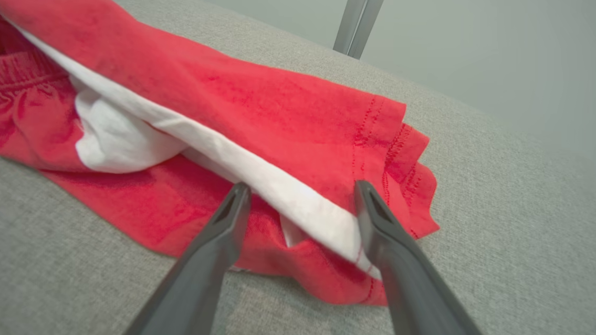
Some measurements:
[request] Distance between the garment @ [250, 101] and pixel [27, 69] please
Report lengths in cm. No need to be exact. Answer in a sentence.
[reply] The distance of the garment @ [250, 101] from pixel [27, 69] is about 12 centimeters.
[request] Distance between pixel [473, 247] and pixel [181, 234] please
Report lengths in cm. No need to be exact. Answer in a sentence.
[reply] The distance of pixel [473, 247] from pixel [181, 234] is about 17 centimeters.
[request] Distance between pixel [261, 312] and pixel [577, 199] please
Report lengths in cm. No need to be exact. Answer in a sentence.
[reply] The distance of pixel [261, 312] from pixel [577, 199] is about 30 centimeters.
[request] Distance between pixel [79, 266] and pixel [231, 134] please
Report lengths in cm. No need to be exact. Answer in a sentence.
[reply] The distance of pixel [79, 266] from pixel [231, 134] is about 9 centimeters.
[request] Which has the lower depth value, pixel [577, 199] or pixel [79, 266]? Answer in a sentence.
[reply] Between pixel [577, 199] and pixel [79, 266], the one closer to the camera is pixel [79, 266].
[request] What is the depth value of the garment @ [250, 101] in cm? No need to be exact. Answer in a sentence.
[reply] The estimated depth of the garment @ [250, 101] from the camera is 13 centimeters.
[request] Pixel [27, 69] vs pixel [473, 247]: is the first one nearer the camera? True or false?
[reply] True.
